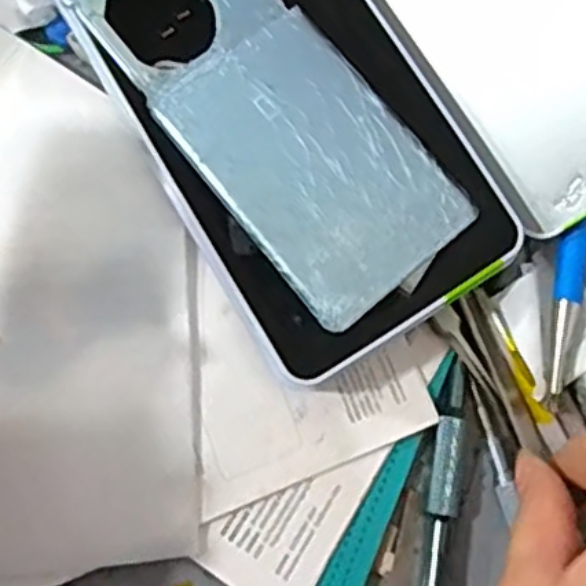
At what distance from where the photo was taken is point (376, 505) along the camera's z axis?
0.300 m

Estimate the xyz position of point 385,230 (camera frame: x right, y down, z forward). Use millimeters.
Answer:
(33, -23, 283)

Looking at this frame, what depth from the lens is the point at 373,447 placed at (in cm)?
30.0

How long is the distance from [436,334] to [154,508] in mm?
117

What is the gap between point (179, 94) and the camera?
284 millimetres

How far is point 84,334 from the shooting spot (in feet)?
0.956

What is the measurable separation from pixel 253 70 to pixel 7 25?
0.340 feet

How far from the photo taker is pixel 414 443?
30.3 centimetres

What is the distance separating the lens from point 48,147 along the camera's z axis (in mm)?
300

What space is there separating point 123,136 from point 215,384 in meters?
0.098

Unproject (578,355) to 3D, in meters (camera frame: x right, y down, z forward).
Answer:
(0.105, 0.022, 0.302)

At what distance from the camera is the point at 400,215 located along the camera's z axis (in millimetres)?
285

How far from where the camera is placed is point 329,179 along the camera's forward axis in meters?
0.283

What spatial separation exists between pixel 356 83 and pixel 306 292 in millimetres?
81

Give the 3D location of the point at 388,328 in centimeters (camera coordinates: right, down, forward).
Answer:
(3.3, 1.1, 28.0)

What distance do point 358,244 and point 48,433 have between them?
124 mm

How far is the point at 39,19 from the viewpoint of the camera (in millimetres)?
309

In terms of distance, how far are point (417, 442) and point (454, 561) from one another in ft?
0.140
